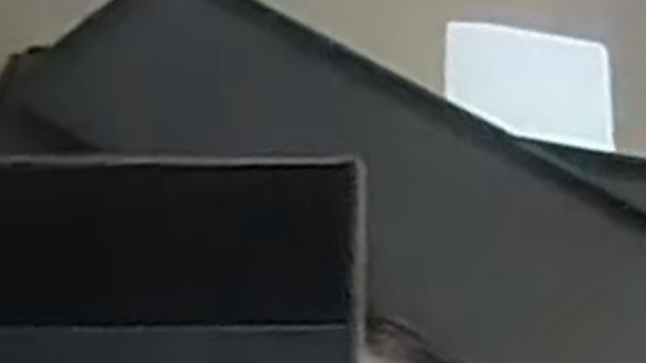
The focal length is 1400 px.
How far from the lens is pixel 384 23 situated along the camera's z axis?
131.7cm

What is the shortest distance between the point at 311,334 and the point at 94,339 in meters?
0.106

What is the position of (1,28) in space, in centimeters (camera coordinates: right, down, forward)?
(-27.1, -12.9, 121.6)

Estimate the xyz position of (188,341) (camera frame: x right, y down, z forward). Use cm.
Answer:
(-6.6, 7.8, 69.4)

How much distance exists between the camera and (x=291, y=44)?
79.3 centimetres

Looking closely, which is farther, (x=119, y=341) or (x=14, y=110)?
(x=14, y=110)

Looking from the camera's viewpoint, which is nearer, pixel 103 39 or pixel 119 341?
pixel 119 341

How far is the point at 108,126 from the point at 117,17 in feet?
0.234

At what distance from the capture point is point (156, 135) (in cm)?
77.5

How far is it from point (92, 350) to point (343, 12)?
663 mm

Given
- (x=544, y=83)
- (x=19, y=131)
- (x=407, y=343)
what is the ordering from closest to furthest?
(x=407, y=343)
(x=19, y=131)
(x=544, y=83)

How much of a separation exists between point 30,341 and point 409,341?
0.184 m

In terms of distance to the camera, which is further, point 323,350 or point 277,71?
point 277,71

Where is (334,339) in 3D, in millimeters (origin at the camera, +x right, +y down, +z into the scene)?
(6, 78, 695)

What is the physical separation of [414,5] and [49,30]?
33.1 centimetres

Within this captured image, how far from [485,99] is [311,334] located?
235 mm

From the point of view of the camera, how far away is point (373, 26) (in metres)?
1.317

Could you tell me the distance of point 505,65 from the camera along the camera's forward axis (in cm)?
84.3

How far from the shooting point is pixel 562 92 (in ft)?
2.773

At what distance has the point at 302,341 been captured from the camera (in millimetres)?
694

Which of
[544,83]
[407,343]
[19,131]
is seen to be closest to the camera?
[407,343]

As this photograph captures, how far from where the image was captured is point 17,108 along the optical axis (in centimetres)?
77.0

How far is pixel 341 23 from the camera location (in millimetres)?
1308
